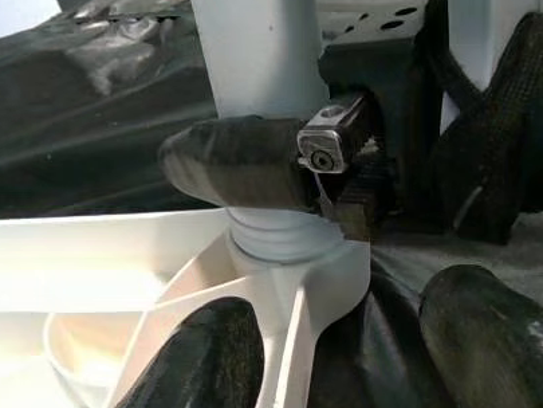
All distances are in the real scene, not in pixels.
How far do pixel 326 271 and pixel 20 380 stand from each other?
11.6cm

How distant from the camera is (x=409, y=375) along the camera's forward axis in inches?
6.86

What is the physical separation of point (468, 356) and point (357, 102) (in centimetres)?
6.6

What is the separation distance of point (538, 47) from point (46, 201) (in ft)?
0.81

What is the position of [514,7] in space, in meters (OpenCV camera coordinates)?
(0.050, -0.041, 0.116)

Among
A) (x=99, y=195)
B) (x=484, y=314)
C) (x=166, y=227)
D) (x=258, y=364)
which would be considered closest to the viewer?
(x=484, y=314)

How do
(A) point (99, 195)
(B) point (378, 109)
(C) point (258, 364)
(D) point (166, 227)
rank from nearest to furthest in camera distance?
1. (C) point (258, 364)
2. (B) point (378, 109)
3. (D) point (166, 227)
4. (A) point (99, 195)

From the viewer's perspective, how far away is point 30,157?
31.4cm

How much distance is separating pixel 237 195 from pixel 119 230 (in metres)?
0.08

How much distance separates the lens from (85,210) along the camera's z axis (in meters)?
0.28

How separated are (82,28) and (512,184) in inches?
18.32

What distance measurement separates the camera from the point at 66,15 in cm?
55.7

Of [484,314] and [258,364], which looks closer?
[484,314]

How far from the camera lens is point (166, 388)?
0.07 m

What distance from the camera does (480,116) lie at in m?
0.11

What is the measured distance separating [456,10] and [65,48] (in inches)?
15.93

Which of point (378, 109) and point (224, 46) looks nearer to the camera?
point (378, 109)

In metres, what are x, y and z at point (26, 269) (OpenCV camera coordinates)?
(-0.102, 0.027, 0.230)

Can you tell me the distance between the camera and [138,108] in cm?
35.2

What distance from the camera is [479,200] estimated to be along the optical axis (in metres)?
0.12

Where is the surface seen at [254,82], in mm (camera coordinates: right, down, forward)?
(-5, -35, 166)

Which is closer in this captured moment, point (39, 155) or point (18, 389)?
point (18, 389)

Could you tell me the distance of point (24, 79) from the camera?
15.94 inches
